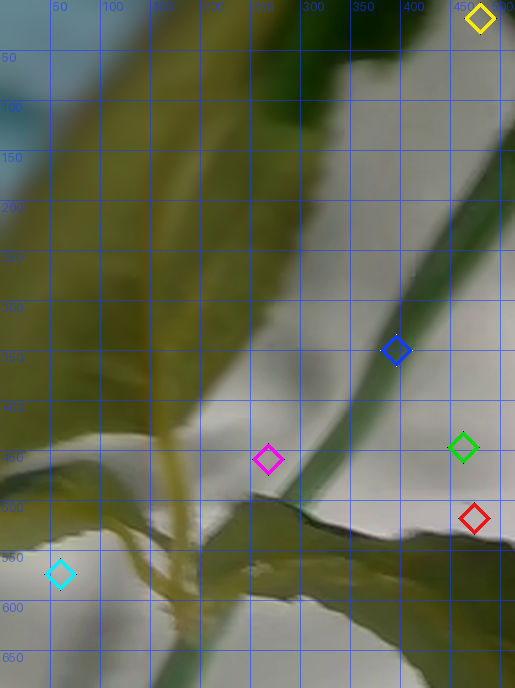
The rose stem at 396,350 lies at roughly 11 cm from the camera.
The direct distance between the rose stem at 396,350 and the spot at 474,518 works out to 3 cm.
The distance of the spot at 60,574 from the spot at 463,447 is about 6 cm.
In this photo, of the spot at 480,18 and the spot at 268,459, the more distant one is the spot at 268,459.
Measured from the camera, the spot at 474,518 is 12 cm away.
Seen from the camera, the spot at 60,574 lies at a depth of 12 cm.
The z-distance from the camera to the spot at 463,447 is 12 cm.
